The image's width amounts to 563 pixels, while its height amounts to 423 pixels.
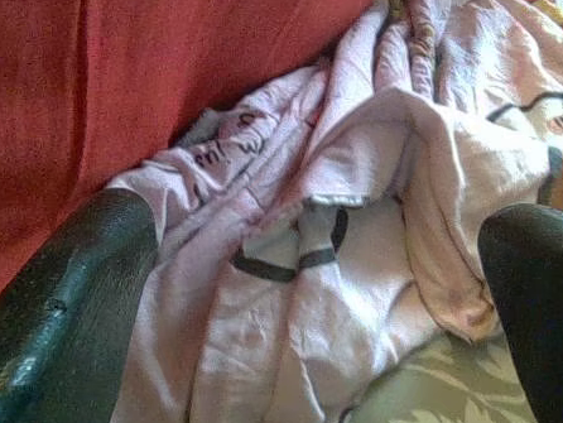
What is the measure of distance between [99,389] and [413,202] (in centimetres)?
33.0

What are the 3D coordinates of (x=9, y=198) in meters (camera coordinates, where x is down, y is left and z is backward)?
(-0.005, 0.105, -0.194)

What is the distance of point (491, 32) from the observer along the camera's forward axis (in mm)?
659

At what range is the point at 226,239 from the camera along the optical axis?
0.347 metres

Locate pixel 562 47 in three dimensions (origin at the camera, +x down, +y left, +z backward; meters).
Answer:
(-0.209, -0.357, -0.639)

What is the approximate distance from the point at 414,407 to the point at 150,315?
186 mm

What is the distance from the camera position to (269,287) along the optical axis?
313 mm

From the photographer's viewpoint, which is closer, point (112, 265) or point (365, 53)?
point (112, 265)

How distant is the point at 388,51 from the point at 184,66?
33.3 cm

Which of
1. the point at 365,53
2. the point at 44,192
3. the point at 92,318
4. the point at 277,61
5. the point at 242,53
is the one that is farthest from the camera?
the point at 365,53

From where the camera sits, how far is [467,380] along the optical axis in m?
0.359

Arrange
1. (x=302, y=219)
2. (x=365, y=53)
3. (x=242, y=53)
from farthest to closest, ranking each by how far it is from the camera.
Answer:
(x=365, y=53)
(x=242, y=53)
(x=302, y=219)

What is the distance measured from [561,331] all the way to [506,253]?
20 mm

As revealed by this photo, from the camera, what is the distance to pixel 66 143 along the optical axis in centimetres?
20.0

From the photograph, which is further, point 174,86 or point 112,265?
point 174,86

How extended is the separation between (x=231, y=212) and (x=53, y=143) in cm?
17.5

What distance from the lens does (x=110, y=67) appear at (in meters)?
0.199

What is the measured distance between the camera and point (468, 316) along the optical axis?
35.9 cm

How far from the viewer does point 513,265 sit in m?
0.090

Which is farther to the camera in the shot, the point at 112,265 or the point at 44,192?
the point at 44,192

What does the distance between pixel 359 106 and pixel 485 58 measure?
35.9cm

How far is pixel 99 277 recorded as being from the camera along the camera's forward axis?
2.88 inches

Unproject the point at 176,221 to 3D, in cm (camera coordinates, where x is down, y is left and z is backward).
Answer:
(0.7, 7.1, -34.2)
